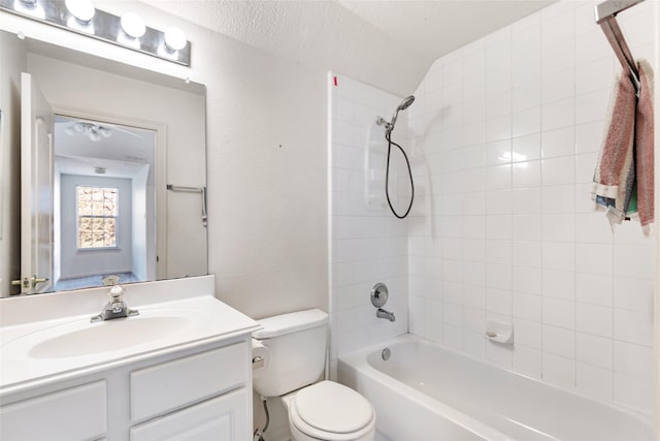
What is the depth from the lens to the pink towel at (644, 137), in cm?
68.9
